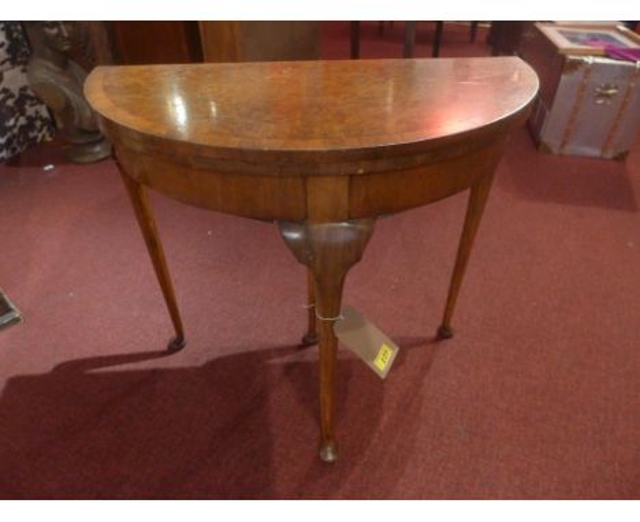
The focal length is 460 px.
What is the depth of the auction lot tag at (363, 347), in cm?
79.4
